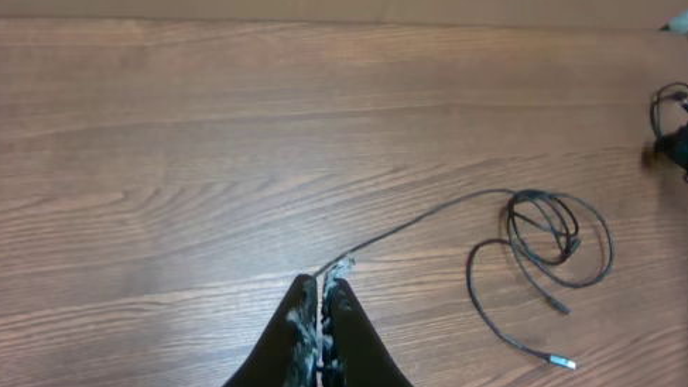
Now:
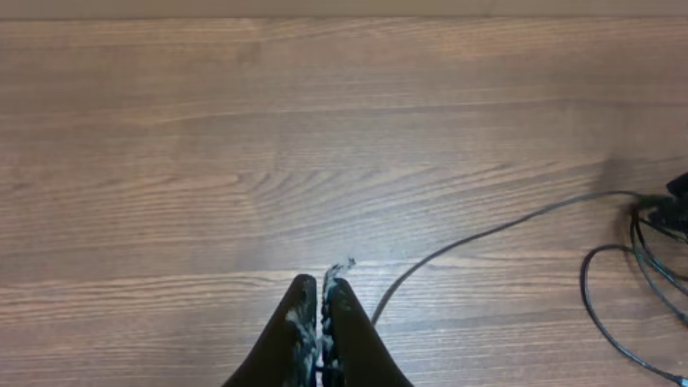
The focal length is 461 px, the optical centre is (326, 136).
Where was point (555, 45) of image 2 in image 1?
[440, 53]
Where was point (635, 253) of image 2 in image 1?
[511, 245]
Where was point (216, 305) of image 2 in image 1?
[101, 337]
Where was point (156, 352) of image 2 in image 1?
out of view
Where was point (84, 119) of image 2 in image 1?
out of view
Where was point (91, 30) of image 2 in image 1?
out of view
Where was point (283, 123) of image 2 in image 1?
[173, 133]
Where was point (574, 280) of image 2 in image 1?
[461, 275]
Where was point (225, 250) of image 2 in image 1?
[109, 275]
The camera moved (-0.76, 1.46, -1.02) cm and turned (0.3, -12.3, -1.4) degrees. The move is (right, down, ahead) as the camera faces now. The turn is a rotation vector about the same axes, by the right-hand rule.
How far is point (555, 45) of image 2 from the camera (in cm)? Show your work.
Match in image 1: (440, 53)
Lens distortion: small
Corrected for the turn = (440, 53) rotated by (-0.3, 12.3, 1.4) degrees = (555, 53)
Disparity in y = 53 - 45 = 8 px, too small to triangulate
Depth by eye ≈ 73.2 cm
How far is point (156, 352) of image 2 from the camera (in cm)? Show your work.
Match in image 1: out of view, so can't triangulate
Depth by eye ≈ 49.9 cm
